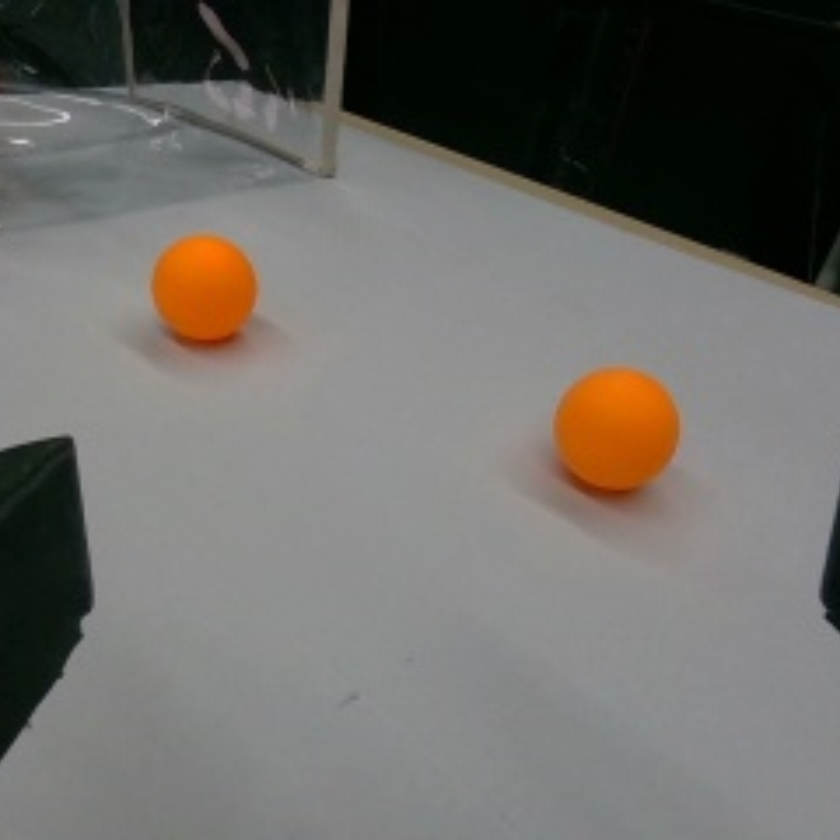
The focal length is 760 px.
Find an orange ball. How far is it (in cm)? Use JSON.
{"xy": [617, 425], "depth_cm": 23.6}
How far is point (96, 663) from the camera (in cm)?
17.8
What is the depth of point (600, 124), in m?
1.881
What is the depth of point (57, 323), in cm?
30.1
